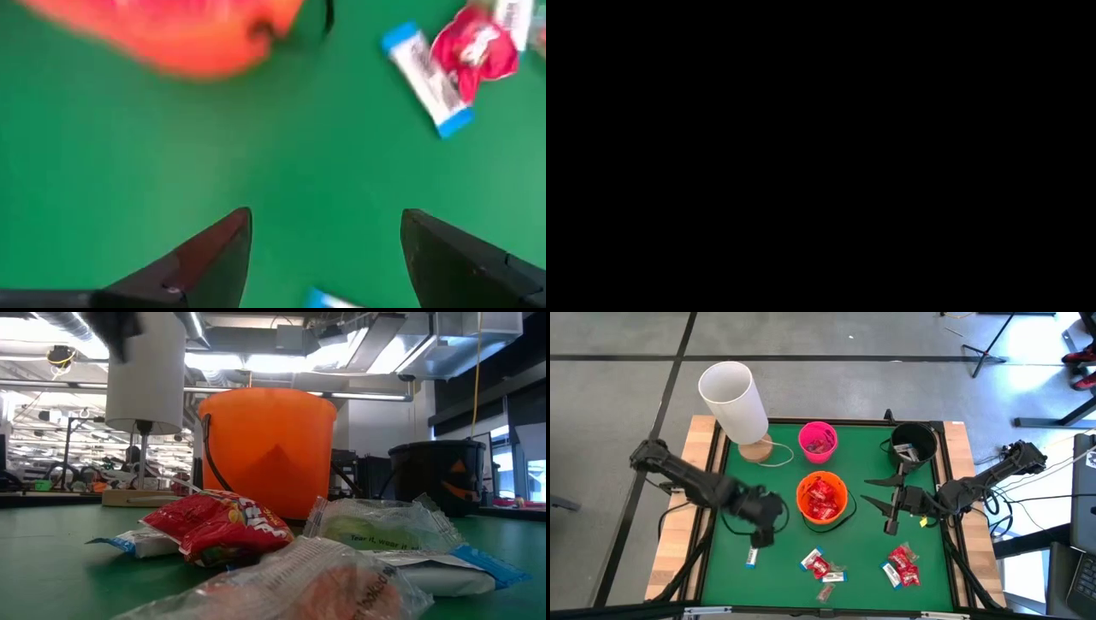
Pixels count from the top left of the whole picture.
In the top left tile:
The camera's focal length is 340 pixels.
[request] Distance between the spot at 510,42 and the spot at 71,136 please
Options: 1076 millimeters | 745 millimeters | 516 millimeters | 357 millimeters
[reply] 357 millimeters
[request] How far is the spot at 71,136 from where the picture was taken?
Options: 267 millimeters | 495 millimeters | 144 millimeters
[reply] 267 millimeters
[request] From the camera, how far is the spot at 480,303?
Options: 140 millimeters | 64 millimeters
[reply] 64 millimeters
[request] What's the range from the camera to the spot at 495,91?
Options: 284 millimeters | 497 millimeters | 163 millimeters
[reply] 284 millimeters
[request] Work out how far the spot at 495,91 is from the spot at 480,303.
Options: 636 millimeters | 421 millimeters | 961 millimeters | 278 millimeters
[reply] 278 millimeters
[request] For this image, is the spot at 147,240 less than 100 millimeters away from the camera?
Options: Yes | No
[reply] No
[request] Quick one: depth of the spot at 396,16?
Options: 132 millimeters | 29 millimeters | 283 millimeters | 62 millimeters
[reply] 283 millimeters
